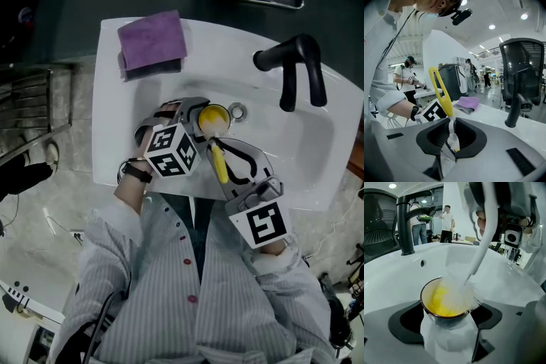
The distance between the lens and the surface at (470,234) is 294 centimeters.
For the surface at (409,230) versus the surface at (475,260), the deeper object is the surface at (409,230).
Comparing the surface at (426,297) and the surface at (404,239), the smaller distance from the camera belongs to the surface at (426,297).
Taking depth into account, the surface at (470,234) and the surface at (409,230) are 360 centimeters apart.
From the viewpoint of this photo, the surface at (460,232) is 287 centimeters away.
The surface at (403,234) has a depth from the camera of 10 centimeters.
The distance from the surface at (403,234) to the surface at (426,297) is 18 centimeters.
